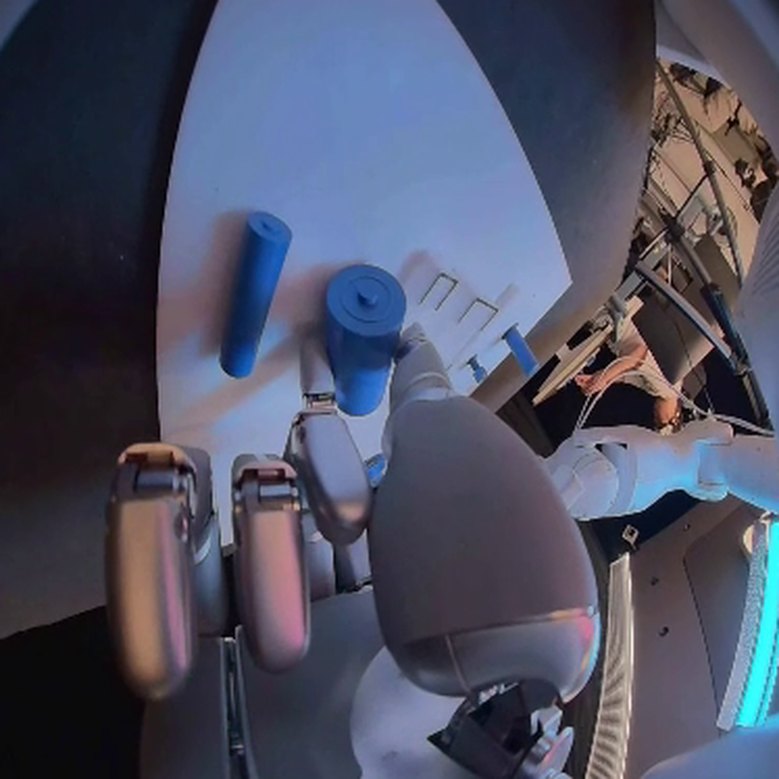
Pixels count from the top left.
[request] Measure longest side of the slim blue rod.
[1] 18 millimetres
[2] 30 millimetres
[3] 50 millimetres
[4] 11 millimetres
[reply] [3] 50 millimetres
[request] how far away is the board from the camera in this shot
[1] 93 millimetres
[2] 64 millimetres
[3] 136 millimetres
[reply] [2] 64 millimetres
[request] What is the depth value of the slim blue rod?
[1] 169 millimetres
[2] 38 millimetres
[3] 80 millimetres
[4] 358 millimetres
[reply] [3] 80 millimetres
